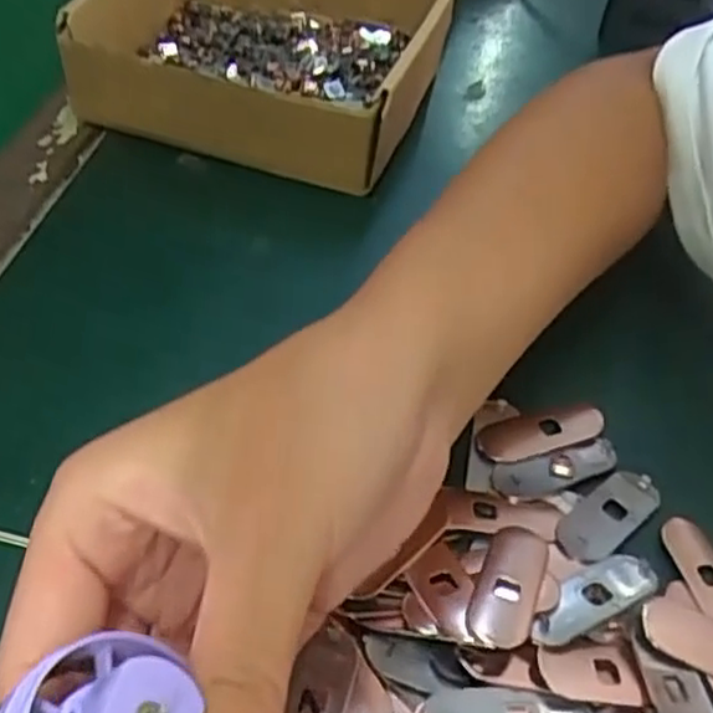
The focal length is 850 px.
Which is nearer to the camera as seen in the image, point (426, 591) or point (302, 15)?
point (426, 591)

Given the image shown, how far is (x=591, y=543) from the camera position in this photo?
0.288 metres

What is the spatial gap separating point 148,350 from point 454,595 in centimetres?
15.2

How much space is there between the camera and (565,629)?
260mm

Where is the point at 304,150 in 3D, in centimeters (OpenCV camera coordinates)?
(-2.4, -9.5, 39.0)

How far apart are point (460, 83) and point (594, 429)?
9.92 inches

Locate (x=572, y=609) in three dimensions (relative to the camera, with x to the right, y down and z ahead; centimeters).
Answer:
(6.6, 7.7, 26.5)

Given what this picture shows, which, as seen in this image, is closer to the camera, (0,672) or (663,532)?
(0,672)

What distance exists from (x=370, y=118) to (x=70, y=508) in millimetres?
247

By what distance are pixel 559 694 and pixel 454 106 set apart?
0.328m

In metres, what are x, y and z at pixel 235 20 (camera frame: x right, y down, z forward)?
(-0.070, -0.194, 0.484)

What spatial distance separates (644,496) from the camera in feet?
1.008

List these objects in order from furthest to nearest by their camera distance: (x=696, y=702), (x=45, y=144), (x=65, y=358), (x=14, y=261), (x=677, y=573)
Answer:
(x=45, y=144), (x=14, y=261), (x=65, y=358), (x=677, y=573), (x=696, y=702)

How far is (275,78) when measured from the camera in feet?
1.460

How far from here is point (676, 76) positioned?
330 mm

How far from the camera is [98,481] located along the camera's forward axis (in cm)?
18.1

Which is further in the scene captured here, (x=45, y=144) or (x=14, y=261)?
(x=45, y=144)

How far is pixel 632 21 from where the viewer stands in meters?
0.516

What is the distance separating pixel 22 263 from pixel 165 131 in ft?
0.318

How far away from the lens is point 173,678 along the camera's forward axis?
153 millimetres

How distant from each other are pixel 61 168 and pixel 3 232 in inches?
2.11

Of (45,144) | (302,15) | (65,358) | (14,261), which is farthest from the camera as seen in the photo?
(302,15)

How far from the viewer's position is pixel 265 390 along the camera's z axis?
19.1 cm
